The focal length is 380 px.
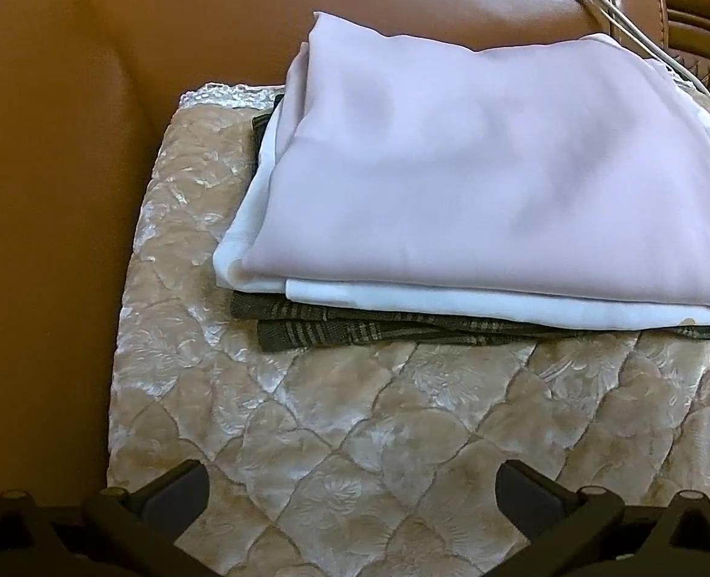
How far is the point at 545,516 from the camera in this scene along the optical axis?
8.6cm

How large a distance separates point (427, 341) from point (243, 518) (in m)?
0.105

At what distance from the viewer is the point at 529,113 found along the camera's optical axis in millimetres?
178

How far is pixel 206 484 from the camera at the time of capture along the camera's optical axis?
0.365ft

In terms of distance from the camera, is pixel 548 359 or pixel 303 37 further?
pixel 303 37

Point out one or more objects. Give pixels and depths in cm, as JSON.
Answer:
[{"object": "pale lilac cloth", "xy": [502, 174], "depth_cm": 15.9}, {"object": "dark checked cloth", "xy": [349, 328], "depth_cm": 16.5}]

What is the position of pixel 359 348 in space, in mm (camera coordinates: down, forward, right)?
(26, 171, 2)

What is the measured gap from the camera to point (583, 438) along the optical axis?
0.137m

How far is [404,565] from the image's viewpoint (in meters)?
0.124

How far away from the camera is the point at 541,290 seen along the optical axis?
13.9 centimetres

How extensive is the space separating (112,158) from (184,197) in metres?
0.069

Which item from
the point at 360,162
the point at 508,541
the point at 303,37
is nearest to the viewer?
the point at 508,541

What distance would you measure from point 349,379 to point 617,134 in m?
0.173

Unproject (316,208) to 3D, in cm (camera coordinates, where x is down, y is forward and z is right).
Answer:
(-3.2, 15.7, -1.5)

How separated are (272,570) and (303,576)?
13 mm

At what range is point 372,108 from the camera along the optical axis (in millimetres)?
187

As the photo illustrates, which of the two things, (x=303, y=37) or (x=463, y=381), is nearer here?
(x=463, y=381)

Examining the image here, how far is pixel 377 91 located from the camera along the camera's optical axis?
0.192m
